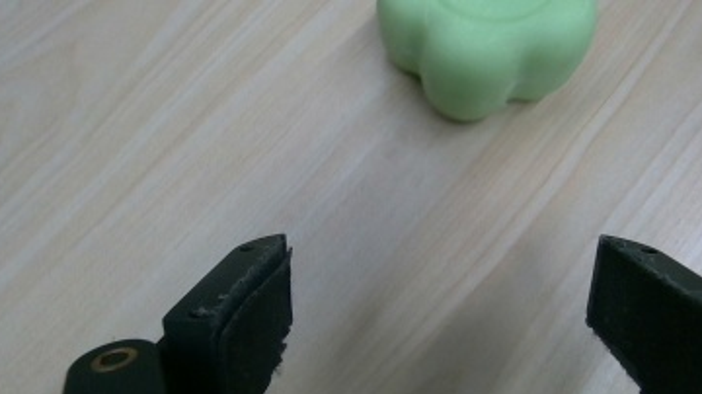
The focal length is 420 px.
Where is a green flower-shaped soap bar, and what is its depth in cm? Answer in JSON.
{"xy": [494, 51], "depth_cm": 11.4}
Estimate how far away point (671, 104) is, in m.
0.143
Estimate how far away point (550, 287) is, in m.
0.131
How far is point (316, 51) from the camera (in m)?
0.155
